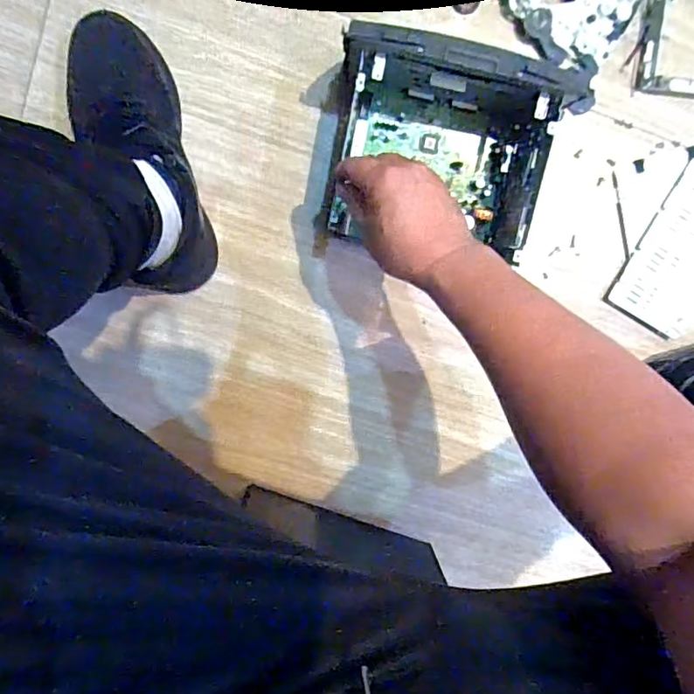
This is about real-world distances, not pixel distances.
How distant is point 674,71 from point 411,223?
411 millimetres

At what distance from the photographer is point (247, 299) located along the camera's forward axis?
59.1cm

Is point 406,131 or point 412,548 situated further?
point 412,548

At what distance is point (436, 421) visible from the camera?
626 mm

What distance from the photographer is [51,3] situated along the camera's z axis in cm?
54.9

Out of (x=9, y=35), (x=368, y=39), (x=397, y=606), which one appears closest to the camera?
(x=397, y=606)

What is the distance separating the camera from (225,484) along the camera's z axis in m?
0.618

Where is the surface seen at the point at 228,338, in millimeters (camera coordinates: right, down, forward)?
(-131, -9, 597)

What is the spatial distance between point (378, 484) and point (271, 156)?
387mm

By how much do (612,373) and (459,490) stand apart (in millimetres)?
372

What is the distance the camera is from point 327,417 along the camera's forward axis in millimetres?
614

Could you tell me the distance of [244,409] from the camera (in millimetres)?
609

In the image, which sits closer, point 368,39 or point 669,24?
point 368,39

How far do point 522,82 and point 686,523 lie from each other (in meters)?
0.374

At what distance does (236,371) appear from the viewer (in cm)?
60.2

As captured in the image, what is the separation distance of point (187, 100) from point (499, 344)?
0.427m

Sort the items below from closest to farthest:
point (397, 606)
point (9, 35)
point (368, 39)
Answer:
1. point (397, 606)
2. point (368, 39)
3. point (9, 35)

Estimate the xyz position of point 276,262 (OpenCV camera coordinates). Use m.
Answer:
(-0.077, -0.092, 0.588)

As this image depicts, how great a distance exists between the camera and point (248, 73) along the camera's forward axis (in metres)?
0.566

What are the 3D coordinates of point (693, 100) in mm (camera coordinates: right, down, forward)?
(375, -268, 584)

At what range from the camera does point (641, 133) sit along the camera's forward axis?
585 millimetres

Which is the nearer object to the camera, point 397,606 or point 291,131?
point 397,606

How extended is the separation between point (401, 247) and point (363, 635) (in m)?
0.248
